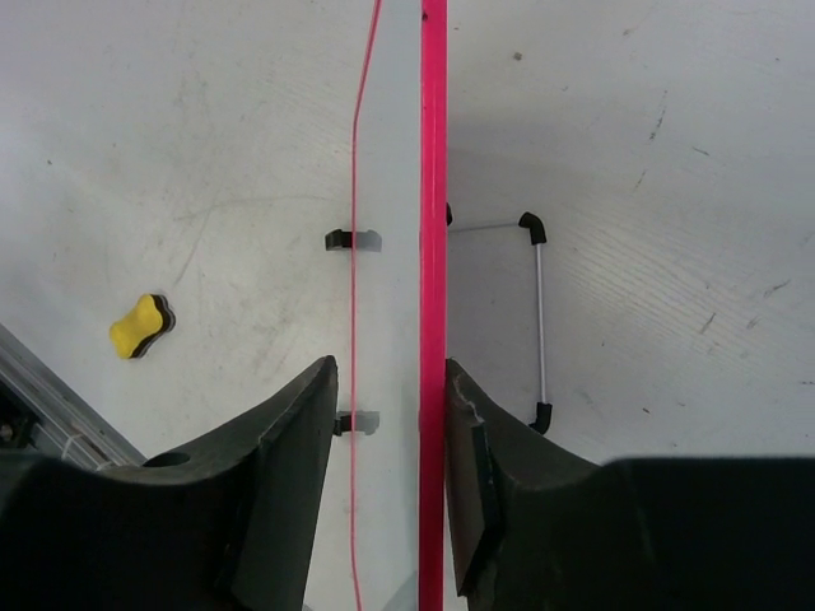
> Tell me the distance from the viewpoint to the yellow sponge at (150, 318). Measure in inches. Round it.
19 in
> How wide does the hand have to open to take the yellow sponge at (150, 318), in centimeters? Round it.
4 cm
